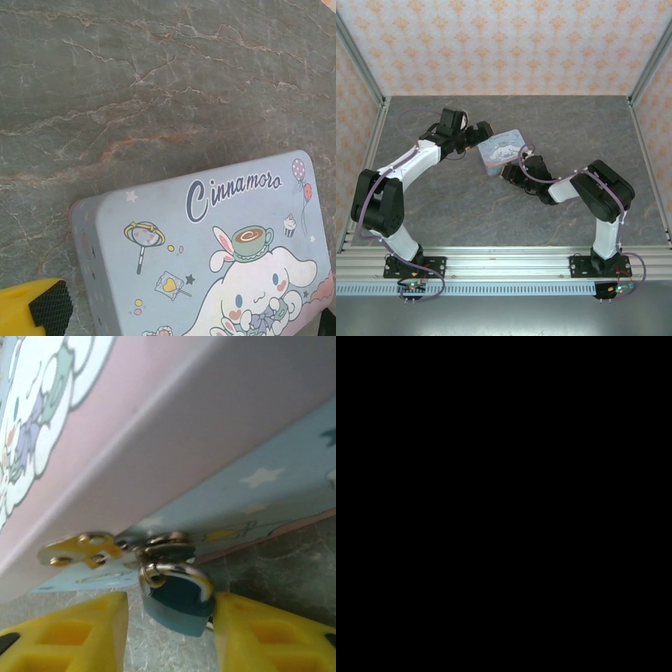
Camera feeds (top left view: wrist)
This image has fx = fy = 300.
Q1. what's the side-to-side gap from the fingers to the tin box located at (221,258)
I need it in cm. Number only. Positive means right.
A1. 0.5

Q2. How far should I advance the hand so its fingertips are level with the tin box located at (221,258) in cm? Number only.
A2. 7.1

